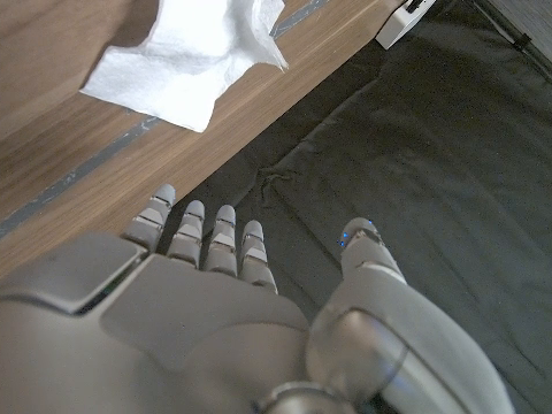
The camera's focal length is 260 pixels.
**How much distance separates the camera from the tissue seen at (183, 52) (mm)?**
180

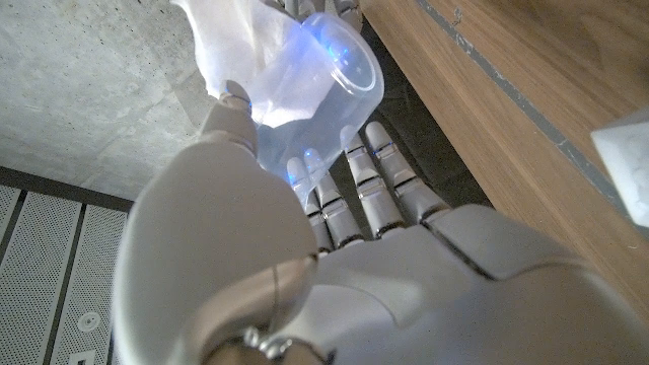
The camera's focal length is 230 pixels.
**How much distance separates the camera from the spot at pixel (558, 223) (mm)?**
277

